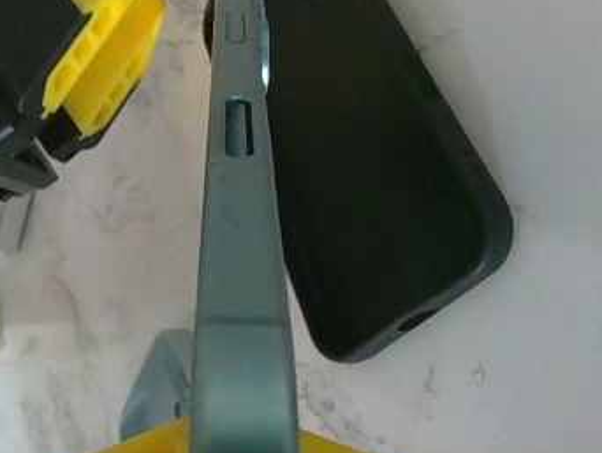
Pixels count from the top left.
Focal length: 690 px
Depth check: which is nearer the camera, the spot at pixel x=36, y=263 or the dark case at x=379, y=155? dark case at x=379, y=155
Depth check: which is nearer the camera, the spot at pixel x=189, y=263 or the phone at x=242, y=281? phone at x=242, y=281
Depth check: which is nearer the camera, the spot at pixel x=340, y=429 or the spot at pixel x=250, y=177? spot at pixel x=250, y=177
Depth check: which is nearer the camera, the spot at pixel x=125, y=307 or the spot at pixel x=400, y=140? spot at pixel x=400, y=140
